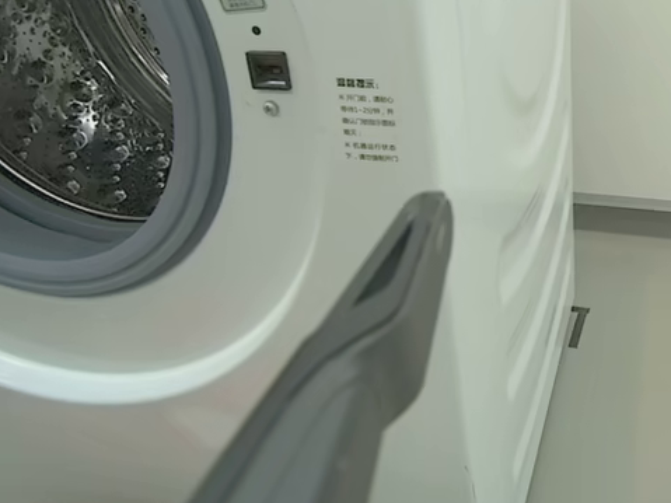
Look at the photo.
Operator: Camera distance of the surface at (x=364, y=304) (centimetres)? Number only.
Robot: 9.1
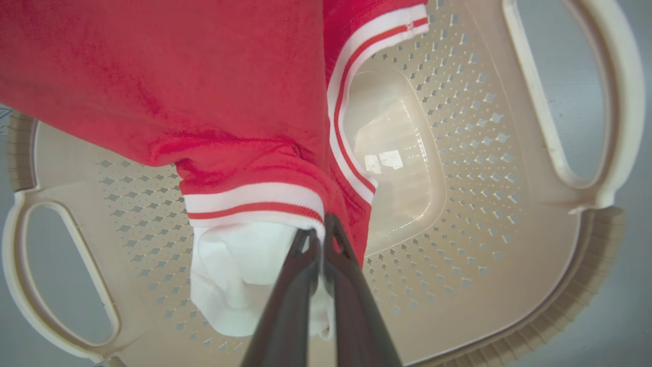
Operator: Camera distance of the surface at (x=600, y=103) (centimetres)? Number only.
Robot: 24.1
